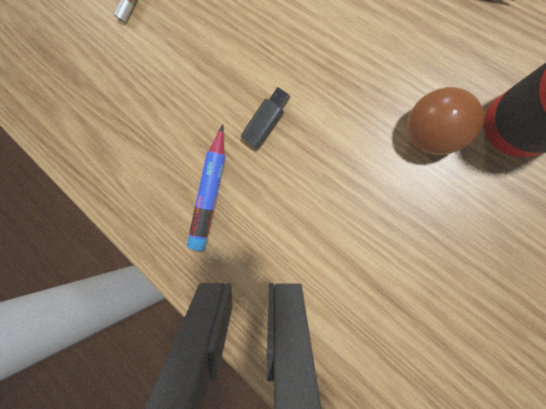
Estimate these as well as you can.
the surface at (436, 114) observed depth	15.7 centimeters
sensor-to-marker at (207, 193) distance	22.0 centimeters
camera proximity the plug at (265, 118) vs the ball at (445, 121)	The ball
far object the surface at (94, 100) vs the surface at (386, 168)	The surface at (94, 100)
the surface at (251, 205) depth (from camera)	22.6 centimeters
